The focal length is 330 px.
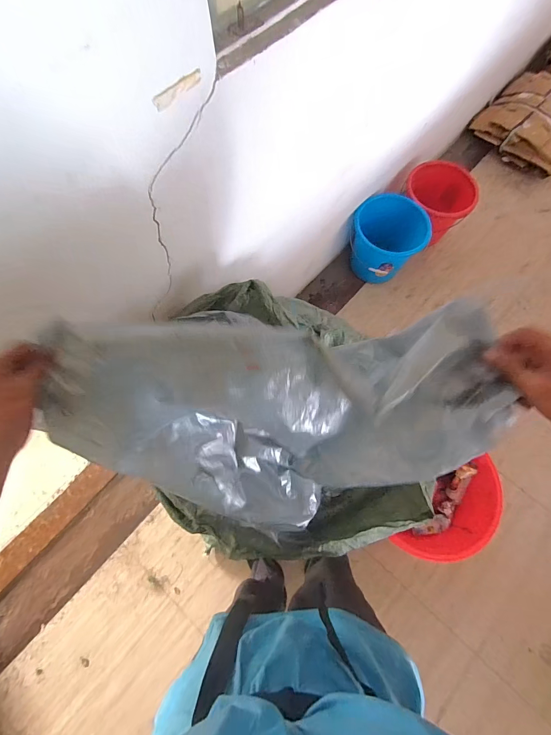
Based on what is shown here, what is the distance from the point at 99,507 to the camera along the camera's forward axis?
48.91 inches

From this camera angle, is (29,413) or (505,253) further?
(505,253)

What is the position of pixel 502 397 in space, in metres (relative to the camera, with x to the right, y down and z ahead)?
(0.243, 0.032, 0.354)

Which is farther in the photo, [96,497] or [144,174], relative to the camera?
[96,497]

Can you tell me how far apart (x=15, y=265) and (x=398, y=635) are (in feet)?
4.845

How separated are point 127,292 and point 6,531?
113.4 centimetres

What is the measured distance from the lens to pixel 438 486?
1.245 metres

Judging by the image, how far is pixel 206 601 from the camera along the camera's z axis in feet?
3.788

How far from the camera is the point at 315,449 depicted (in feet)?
1.779

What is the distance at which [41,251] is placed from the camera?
0.537 m

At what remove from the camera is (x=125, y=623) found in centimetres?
113.7

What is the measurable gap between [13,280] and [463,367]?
2.156ft

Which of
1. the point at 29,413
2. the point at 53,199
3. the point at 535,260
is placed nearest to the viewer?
the point at 29,413

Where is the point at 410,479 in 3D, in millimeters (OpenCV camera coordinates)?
(175, 145, 427)

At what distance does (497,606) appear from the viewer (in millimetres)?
1148

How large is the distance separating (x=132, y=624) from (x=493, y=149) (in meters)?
2.653

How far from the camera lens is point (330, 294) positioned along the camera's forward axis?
1.564m

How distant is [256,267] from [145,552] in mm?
1087

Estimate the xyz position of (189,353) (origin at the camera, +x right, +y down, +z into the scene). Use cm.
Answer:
(-9.3, -1.5, 35.7)

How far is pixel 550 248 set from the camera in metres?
1.638

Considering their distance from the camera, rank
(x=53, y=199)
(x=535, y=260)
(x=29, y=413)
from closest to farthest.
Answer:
(x=29, y=413), (x=53, y=199), (x=535, y=260)

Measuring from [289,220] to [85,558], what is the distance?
1.557 metres

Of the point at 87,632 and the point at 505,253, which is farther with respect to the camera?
the point at 505,253
